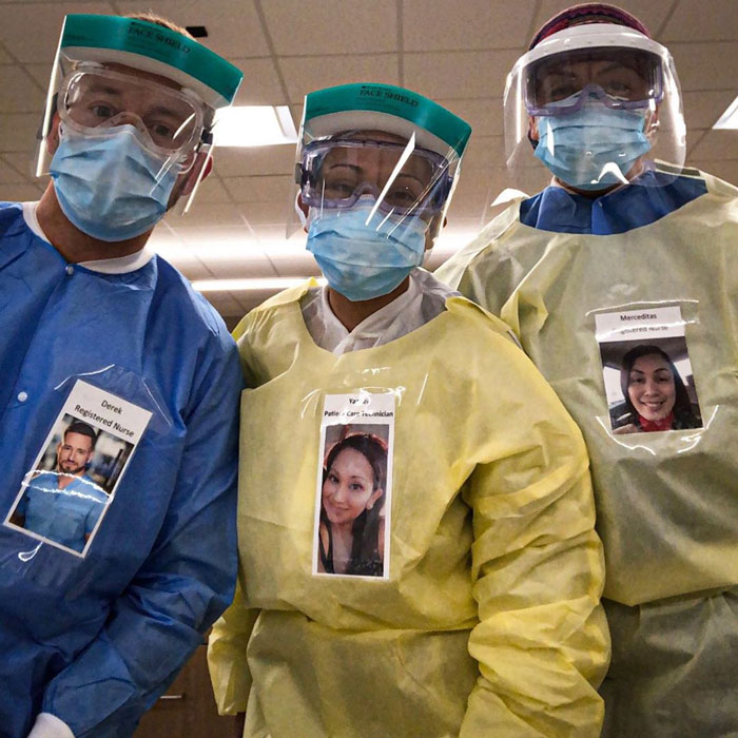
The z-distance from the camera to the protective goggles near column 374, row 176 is 1.135 meters.
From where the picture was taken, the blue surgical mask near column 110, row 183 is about 1.106 meters away.
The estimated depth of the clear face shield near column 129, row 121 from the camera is 1.133 meters.
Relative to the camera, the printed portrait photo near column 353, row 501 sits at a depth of 1.034 meters.
